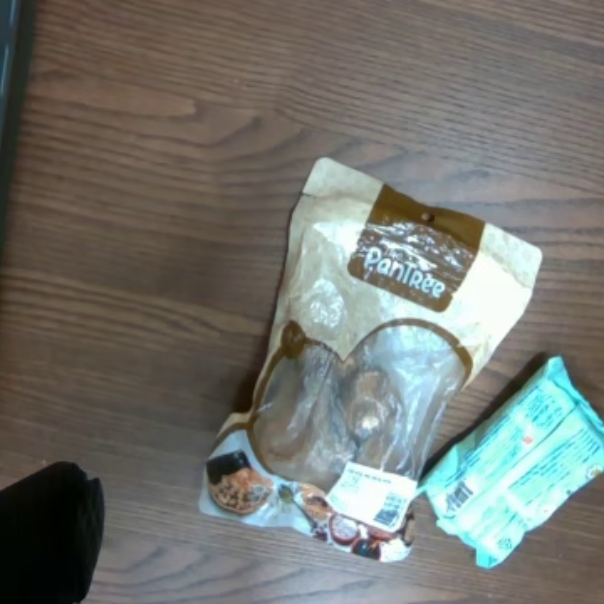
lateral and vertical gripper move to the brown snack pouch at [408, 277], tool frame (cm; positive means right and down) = +3.2, +6.0
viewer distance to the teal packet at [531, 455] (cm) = 34.1
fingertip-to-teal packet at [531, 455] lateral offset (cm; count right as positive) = +11.0
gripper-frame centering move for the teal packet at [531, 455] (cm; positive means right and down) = +11.0, +16.4
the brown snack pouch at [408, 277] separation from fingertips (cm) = 24.5
